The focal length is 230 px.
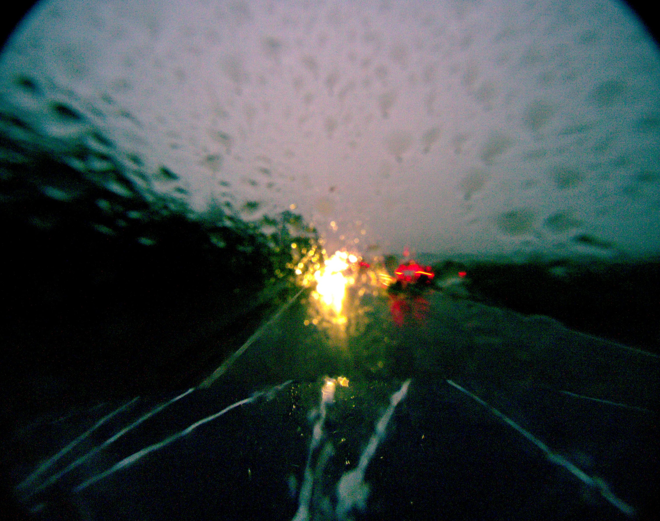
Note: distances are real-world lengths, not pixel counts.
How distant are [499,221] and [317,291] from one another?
37.2 feet

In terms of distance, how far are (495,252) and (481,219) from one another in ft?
1.21

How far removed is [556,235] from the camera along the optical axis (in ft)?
6.33

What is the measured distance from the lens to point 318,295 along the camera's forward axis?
444 inches

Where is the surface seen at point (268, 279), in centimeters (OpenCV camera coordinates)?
(-705, 188, 2617)

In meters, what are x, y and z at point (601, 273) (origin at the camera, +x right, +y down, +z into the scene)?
(40.83, 1.59, 35.01)

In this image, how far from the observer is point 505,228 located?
6.94 ft

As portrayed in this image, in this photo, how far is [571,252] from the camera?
70.8 inches

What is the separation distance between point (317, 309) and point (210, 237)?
11.1m

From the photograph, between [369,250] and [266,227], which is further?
[266,227]

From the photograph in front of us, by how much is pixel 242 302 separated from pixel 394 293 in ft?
24.8

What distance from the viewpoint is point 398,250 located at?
108 inches

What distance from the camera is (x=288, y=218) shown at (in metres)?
52.5

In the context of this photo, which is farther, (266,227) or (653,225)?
(266,227)

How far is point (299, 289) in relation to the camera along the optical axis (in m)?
15.0

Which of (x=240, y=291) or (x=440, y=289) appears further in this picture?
(x=240, y=291)

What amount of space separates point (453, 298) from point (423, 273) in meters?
2.83

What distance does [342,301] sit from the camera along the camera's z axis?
31.3 ft

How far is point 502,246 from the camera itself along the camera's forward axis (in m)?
2.14

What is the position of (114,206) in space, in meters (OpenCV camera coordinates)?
(-8.07, -2.09, 8.62)

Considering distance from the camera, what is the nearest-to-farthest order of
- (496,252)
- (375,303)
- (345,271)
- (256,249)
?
(496,252) < (375,303) < (256,249) < (345,271)

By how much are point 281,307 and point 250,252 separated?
12289 mm

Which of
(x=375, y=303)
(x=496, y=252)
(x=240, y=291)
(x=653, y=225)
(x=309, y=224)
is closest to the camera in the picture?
(x=653, y=225)
